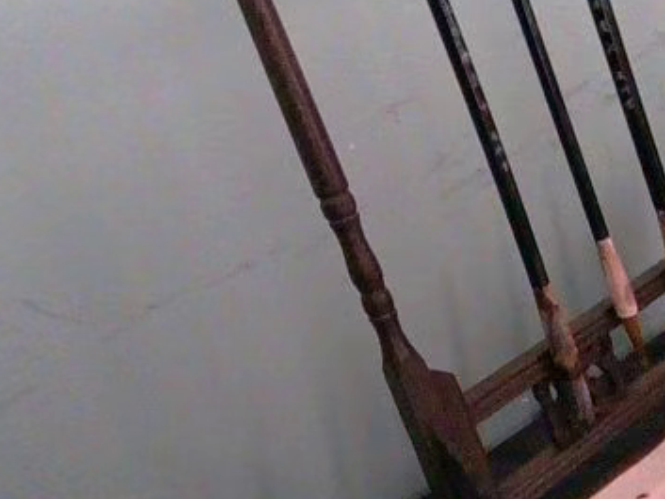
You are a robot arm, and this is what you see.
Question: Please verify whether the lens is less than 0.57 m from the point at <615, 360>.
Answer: Yes

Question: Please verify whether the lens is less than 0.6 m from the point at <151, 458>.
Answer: Yes

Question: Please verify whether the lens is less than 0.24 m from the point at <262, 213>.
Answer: No

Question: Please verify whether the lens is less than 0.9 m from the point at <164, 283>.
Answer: Yes

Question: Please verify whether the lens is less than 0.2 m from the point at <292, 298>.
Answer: No

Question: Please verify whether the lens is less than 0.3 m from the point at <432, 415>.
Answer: Yes

